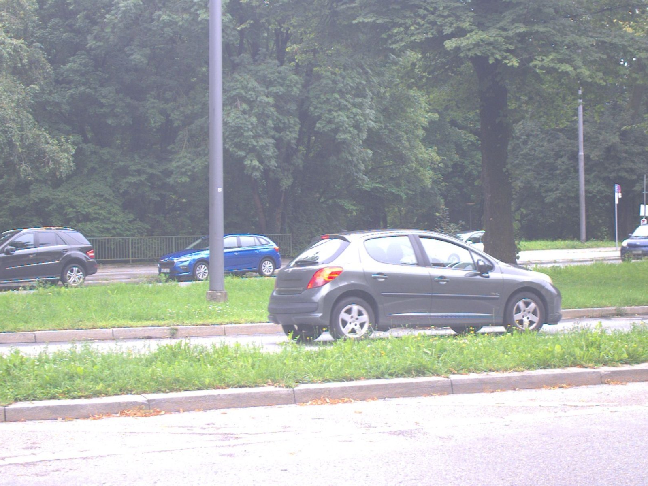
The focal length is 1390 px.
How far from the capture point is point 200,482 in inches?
313

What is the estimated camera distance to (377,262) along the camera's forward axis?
61.1 ft

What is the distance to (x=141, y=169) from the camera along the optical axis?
53.3m

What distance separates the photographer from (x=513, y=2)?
2859cm

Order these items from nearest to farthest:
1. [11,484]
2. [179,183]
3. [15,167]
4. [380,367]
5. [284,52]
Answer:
1. [11,484]
2. [380,367]
3. [15,167]
4. [179,183]
5. [284,52]

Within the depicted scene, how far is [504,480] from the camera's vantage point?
806cm

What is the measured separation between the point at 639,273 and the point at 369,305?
618 inches

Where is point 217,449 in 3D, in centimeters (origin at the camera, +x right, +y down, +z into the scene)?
(-70, 135, 911)

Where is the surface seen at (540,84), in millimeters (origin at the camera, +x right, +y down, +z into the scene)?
(4681, -3425, 30122)

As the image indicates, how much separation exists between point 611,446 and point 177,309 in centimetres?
1254

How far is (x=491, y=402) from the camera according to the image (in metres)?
11.2

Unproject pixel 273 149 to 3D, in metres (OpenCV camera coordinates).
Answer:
(-1.79, -3.32, 49.47)

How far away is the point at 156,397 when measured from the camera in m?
10.7

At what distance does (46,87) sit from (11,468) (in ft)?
127

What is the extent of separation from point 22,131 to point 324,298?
29930 mm

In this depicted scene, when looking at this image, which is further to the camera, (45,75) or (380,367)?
(45,75)

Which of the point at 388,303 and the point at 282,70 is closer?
the point at 388,303

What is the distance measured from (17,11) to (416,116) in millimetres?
17843

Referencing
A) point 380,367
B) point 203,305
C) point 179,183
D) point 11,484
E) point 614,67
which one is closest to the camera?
point 11,484

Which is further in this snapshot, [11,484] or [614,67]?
[614,67]

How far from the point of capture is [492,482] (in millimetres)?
8085

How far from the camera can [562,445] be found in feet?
30.5

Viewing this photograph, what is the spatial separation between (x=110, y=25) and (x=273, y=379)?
47578mm
